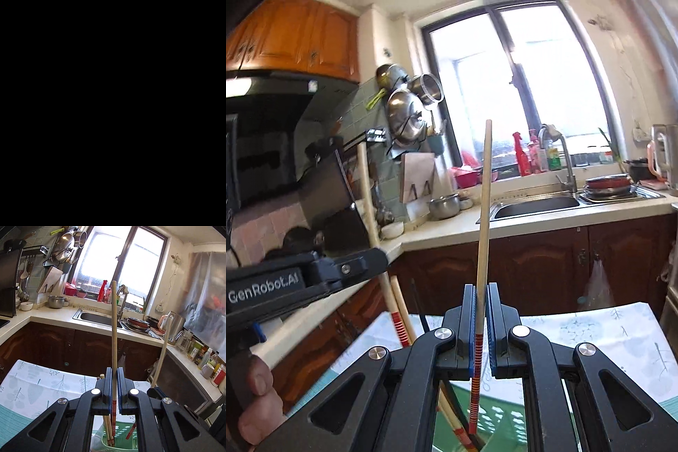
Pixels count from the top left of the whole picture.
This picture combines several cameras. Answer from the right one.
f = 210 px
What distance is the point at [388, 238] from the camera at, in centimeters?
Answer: 100.4 centimeters.
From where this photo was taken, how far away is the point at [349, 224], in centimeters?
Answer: 82.7 centimeters.
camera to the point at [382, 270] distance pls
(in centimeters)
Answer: 13.8 centimeters.
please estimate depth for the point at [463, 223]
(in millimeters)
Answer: 920 millimeters.
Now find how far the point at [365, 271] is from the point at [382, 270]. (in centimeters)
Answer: 1.2 centimeters.
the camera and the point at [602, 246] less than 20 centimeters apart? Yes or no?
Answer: No.
